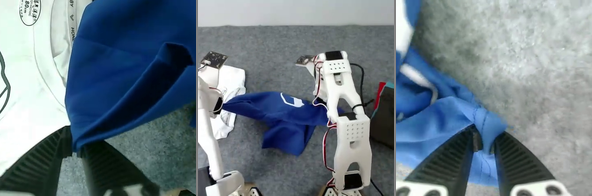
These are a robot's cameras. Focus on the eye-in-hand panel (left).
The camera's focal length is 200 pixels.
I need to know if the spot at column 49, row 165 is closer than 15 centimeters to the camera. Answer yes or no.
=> Yes
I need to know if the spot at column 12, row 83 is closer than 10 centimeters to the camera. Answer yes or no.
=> No
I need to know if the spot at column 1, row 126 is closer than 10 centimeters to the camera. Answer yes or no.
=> No
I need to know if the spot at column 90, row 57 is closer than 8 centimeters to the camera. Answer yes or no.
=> No
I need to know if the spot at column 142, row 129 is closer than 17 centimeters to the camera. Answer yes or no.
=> No
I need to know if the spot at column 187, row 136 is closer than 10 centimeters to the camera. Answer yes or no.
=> No
